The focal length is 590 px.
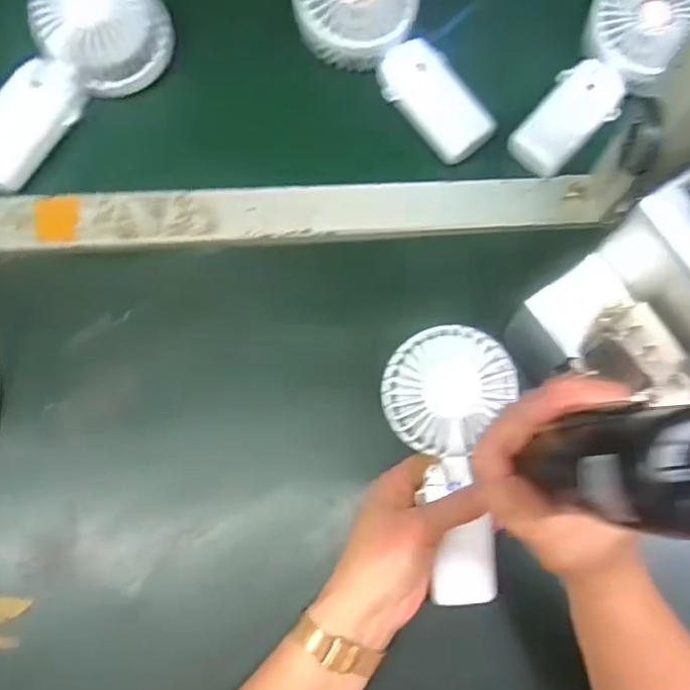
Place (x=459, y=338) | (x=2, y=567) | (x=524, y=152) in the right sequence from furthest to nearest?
(x=524, y=152) → (x=2, y=567) → (x=459, y=338)

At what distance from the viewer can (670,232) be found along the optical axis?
307mm

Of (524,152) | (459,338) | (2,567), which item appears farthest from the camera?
(524,152)

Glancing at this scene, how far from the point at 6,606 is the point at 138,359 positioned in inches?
7.37

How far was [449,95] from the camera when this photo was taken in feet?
1.537

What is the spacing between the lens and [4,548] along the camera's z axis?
0.416m

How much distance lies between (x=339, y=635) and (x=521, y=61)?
0.733 metres

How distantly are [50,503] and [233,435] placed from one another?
128 millimetres

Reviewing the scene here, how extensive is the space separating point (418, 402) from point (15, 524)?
286mm

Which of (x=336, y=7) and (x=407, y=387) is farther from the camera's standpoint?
(x=336, y=7)

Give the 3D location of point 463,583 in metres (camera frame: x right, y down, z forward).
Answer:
(0.078, 0.158, 0.367)

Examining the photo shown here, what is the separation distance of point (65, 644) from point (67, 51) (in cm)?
41.3

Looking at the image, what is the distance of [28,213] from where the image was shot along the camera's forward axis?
0.470 m

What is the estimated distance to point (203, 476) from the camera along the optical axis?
1.422ft

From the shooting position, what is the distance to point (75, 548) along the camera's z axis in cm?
41.5

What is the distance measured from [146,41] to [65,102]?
75 mm

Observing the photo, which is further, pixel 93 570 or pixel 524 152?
pixel 524 152

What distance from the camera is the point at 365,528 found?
350 mm

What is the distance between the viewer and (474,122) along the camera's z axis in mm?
470

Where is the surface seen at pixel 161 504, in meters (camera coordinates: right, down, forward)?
(-0.127, 0.114, 0.423)

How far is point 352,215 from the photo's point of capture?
0.466 m

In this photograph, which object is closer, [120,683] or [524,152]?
[120,683]

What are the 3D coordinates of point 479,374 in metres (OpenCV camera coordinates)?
(0.087, 0.020, 0.370)
